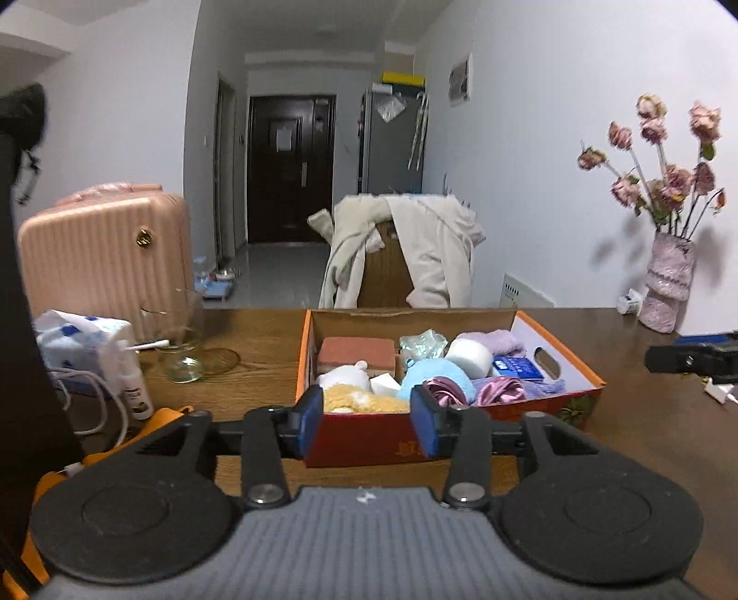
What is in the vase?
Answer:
Dried pink flowers
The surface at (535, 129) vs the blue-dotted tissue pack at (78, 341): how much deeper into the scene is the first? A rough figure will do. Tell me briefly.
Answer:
93 cm.
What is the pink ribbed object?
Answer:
A suitcase
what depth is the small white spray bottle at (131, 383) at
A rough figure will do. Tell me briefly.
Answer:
Looks like 31 cm.
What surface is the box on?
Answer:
It is on a brown wooden table.
